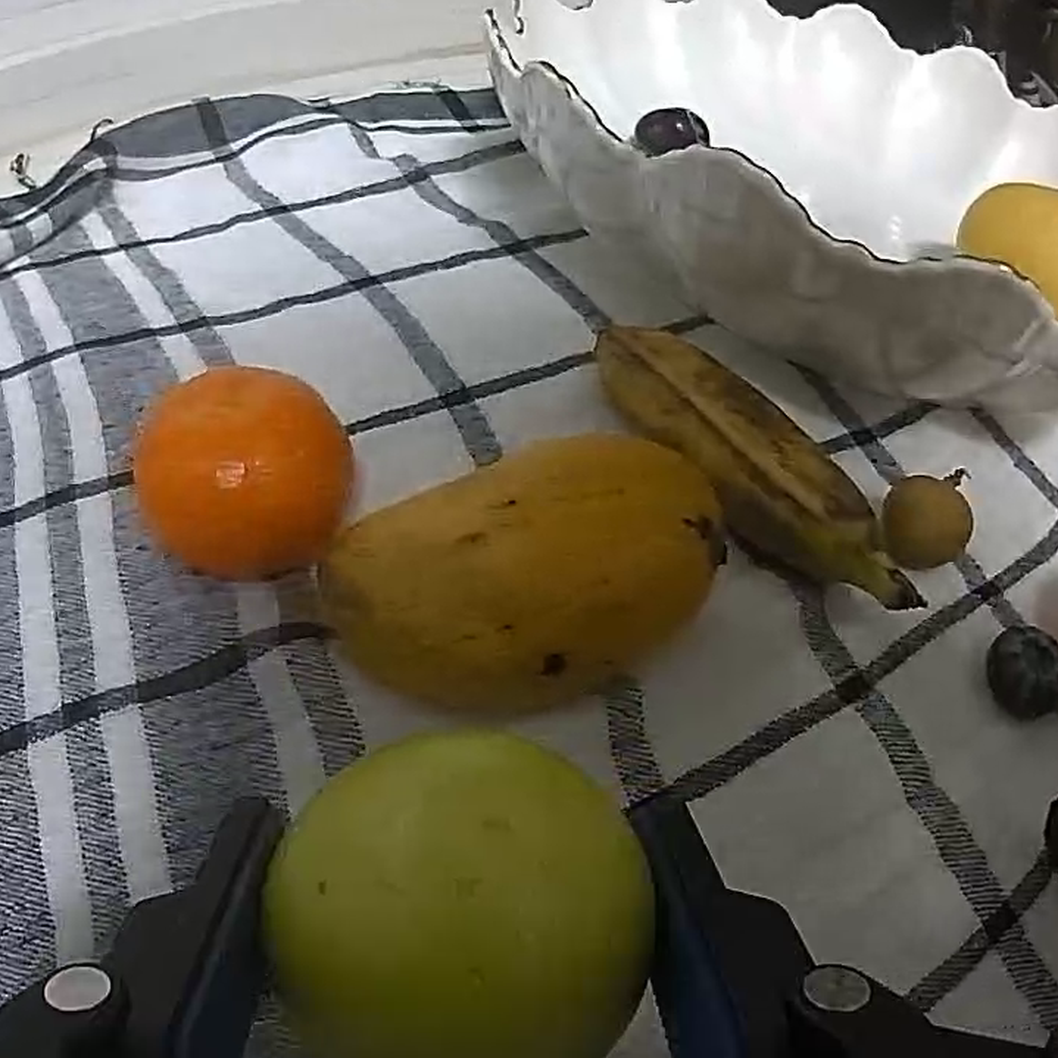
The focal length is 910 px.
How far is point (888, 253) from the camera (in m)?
0.307
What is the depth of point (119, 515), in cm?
20.1
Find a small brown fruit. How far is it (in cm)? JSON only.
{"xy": [926, 520], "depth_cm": 19.1}
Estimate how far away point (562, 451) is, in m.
0.171
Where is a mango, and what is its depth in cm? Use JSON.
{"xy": [526, 571], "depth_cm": 15.4}
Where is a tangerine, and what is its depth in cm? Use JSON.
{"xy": [242, 468], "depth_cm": 17.0}
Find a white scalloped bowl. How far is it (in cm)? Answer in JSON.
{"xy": [776, 237], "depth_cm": 18.6}
